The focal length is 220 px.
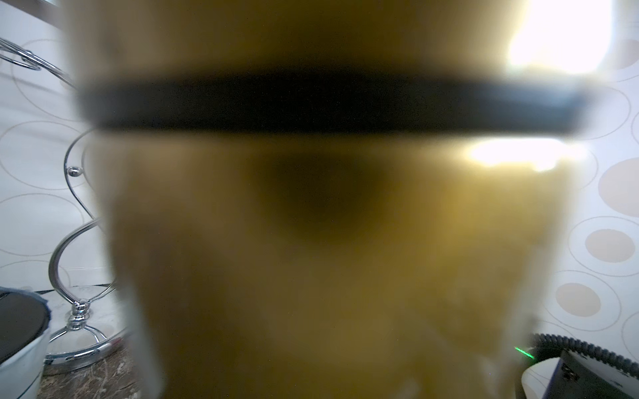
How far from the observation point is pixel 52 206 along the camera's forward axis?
374 millimetres

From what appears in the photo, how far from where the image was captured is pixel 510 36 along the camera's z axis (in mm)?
121

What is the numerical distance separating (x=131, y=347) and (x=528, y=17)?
1.842ft

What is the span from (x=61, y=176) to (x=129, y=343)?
0.926 feet

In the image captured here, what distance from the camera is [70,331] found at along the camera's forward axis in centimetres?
31.5

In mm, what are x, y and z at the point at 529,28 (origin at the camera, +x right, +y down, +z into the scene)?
(123, -92, 129)

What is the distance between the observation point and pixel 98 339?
32.2 cm

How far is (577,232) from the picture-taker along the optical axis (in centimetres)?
45.1

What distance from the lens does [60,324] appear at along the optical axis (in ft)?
1.042

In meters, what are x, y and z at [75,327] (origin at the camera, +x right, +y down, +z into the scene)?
(-0.352, 0.174, 0.323)

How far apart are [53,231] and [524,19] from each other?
0.645 meters

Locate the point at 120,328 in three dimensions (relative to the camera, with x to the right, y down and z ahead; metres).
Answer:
(-0.308, 0.191, 0.350)

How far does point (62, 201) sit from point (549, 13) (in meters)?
0.636

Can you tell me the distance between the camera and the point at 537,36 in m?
0.133

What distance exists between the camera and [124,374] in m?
0.312

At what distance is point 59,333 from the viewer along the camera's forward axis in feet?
1.008
